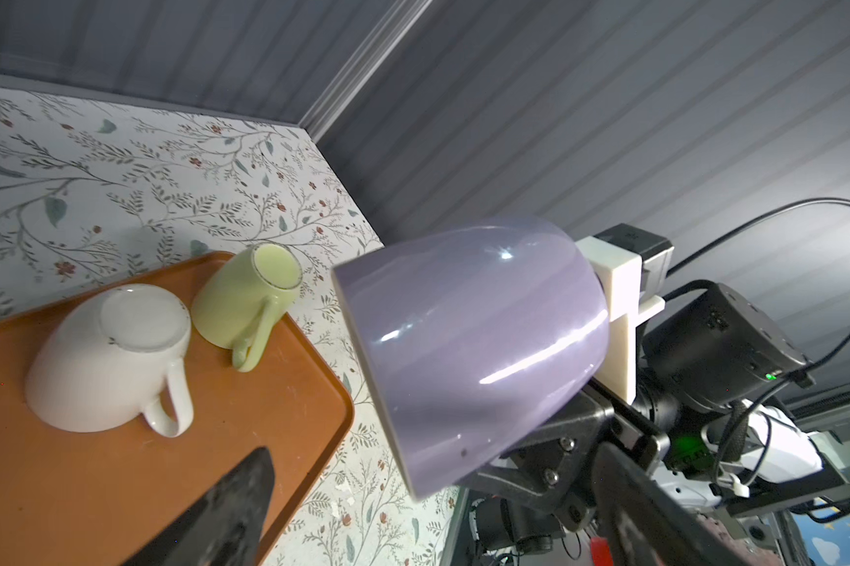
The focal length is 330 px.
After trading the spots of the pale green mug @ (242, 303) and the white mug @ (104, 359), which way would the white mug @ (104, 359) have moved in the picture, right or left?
right

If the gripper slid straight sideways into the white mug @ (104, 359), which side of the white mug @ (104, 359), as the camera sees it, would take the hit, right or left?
right

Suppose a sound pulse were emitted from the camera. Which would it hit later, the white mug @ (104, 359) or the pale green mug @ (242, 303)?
the pale green mug

